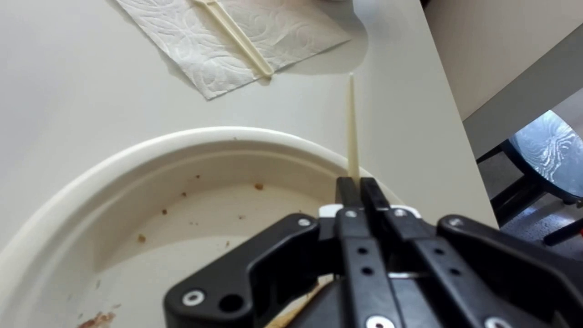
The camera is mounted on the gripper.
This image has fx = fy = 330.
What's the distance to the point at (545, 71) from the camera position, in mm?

669 mm

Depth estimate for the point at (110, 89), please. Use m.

0.197 m

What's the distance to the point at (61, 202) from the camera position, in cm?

13.4 cm

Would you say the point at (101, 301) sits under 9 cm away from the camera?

no

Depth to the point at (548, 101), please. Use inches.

29.2 in

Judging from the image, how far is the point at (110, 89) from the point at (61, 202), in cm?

8.8 cm

